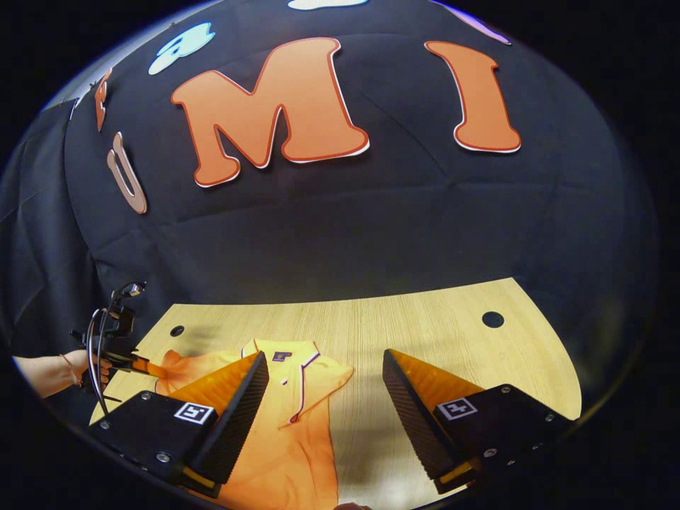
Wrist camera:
> I want the one farther from the camera, the surface at <171, 258> or the surface at <285, 372>.
the surface at <171, 258>
> camera to the surface at <460, 206> distance pls
Roughly is fine. Write numbers in words.
forty centimetres
> distance from camera to the surface at <160, 184>? Roughly is fine. Write numbers in words.
forty centimetres
> Is the surface at <372, 214> nearer than 60 centimetres to the camera or not? Return a boolean.
true
> The surface at <486, 295> — depth? Roughly is fine. Write numbers in words.
forty-eight centimetres
